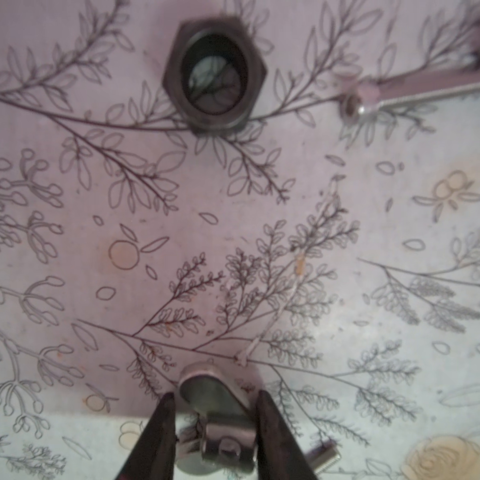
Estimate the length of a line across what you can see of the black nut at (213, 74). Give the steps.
Physical span ≈ 2.1 cm
Opposite edges: (167, 60), (260, 89)
Apparent span = √((260 - 167)² + (89 - 60)²) = 97 px
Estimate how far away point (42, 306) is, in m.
0.088
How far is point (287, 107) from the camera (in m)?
0.071
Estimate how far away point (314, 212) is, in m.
0.079
